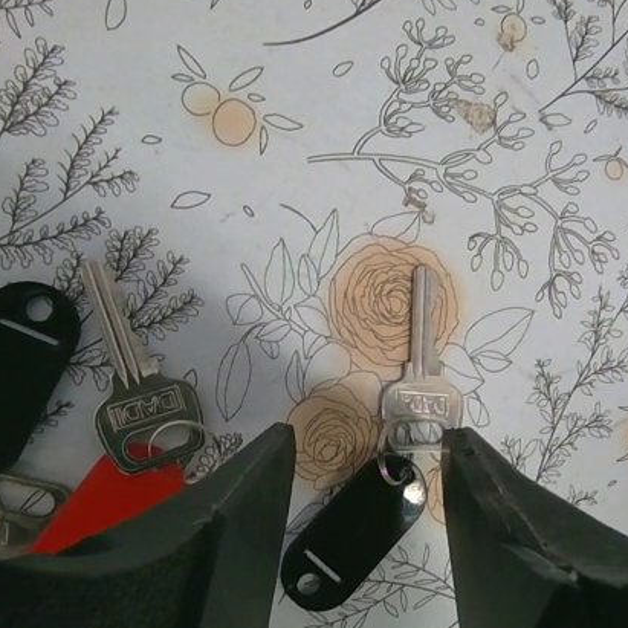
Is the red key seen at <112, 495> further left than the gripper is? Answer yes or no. yes
